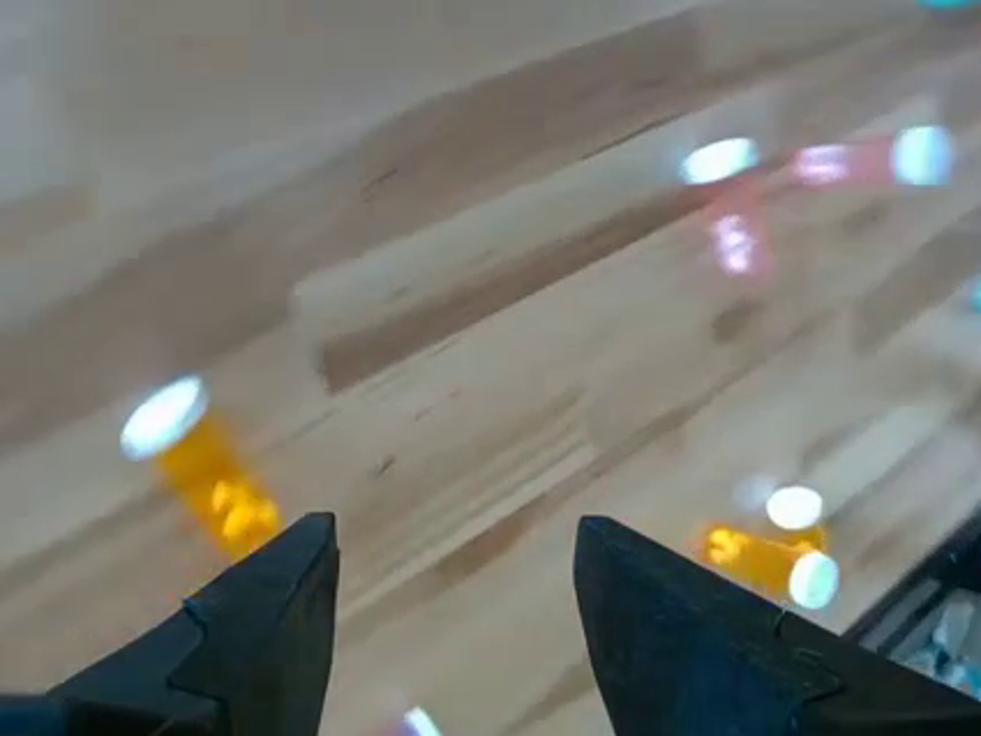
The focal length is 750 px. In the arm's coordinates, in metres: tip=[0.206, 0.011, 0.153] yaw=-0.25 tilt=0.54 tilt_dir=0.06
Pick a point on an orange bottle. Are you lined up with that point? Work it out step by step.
Orange bottle: pixel (174, 434)
Going straight down, the gripper lands at: (177, 392)
Gap right in the image ≈ -0.003 m
Gap up in the image ≈ -0.014 m
Image right, in the arm's axes = (cos(yaw), sin(yaw)) = (cos(-0.25), sin(-0.25)) = (0.969, -0.247)
Image up, in the arm's axes = (-sin(yaw), cos(yaw)) = (0.247, 0.969)
Move = gap right × image right + gap up × image up = -0.003 × (0.969, -0.247) + (-0.014) × (0.247, 0.969) = (-0.006, -0.013) m
New position = tip + move = (0.206, 0.011) + (-0.006, -0.013) = (0.200, -0.002) m
Distance to move = √((-0.006)² + (-0.013)²) = 0.014 m
Lined up (within 0.02 m)? 0.014 < 0.02, so yes
